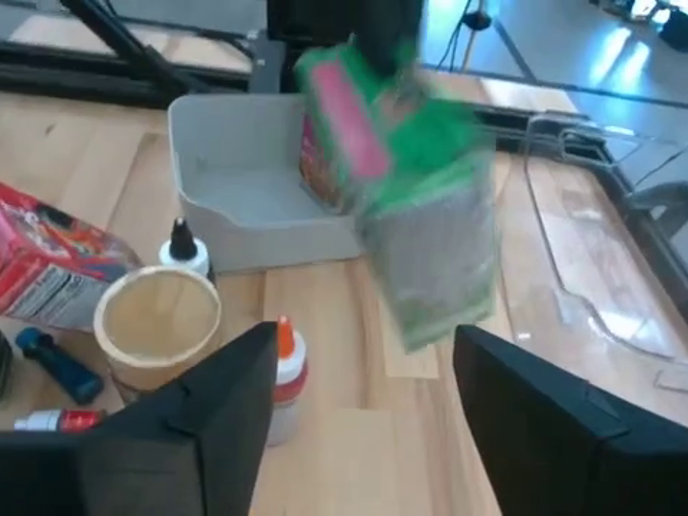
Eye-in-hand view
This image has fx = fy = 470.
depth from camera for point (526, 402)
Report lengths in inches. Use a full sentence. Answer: Seen from the camera, point (526, 402) lies at a depth of 3 in.
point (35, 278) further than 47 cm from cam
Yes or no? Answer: No
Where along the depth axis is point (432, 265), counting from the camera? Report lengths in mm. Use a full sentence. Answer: Measured from the camera, point (432, 265) is 137 mm away.
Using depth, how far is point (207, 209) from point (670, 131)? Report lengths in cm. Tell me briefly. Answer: Straight-line distance, point (207, 209) to point (670, 131): 300 cm.
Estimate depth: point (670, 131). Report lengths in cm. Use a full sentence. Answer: The estimated depth of point (670, 131) from the camera is 257 cm.
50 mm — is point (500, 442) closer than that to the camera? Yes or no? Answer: No
